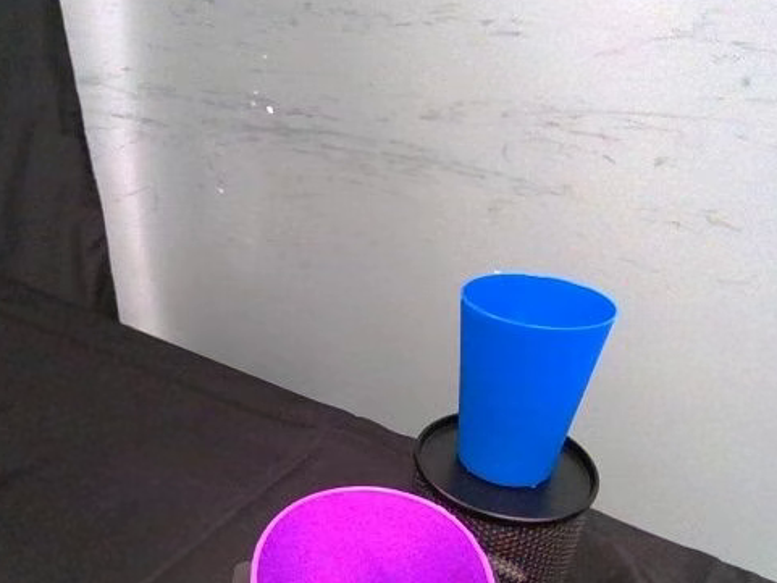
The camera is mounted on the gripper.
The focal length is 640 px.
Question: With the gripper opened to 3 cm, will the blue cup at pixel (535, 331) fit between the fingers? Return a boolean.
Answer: False

